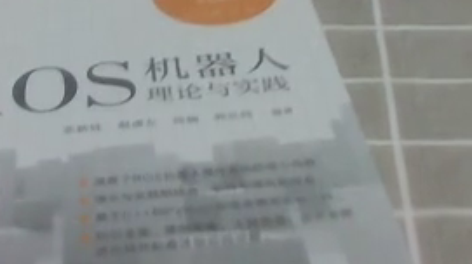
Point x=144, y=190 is 2.2 cm above the tabletop.
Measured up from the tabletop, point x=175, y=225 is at 2.2 cm.
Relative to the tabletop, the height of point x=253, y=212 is 2.2 cm.
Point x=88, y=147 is 2.2 cm above the tabletop.
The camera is 24.0 cm above the tabletop.
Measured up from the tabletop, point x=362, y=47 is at 0.0 cm.
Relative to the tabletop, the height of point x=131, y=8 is 2.2 cm.
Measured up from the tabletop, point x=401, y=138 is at 0.0 cm.
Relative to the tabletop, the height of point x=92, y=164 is 2.2 cm.
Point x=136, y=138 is 2.2 cm above the tabletop.
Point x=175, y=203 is 2.2 cm above the tabletop.
